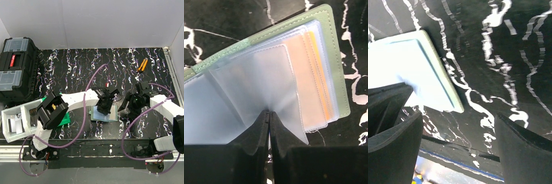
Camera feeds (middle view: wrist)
The card holder at [184, 112] or the spot at pixel [254, 144], farther from camera? The card holder at [184, 112], by depth.
Which one is more distant from the lens: the spot at pixel [245, 38] or the spot at pixel [321, 103]? The spot at pixel [321, 103] lies farther out.
Distance from camera: which is greater, the spot at pixel [339, 11] or the spot at pixel [320, 98]? The spot at pixel [320, 98] is more distant.
closer to camera: the spot at pixel [215, 28] or the spot at pixel [299, 74]? The spot at pixel [215, 28] is closest.
